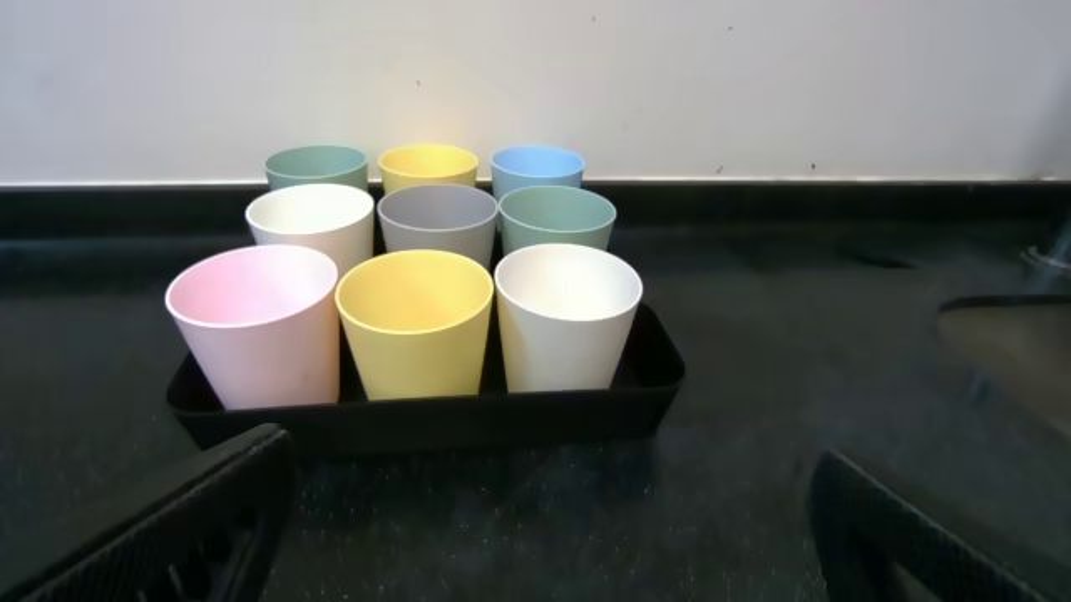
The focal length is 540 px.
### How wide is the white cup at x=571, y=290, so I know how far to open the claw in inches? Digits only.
2.5

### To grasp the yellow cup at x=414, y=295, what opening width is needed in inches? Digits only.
2.5

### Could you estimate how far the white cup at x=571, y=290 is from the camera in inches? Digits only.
12.2

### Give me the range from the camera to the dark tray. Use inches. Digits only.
10.7

